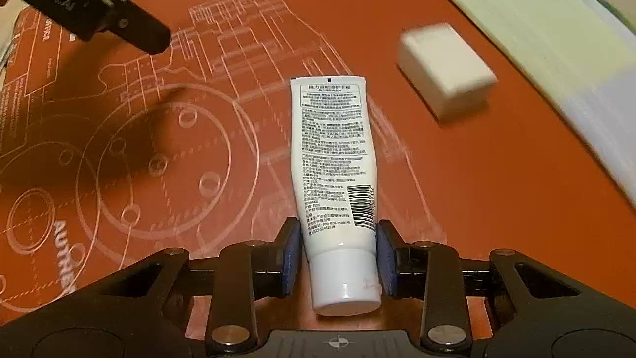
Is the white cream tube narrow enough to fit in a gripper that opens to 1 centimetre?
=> No.
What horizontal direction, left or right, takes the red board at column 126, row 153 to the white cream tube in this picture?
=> Right.
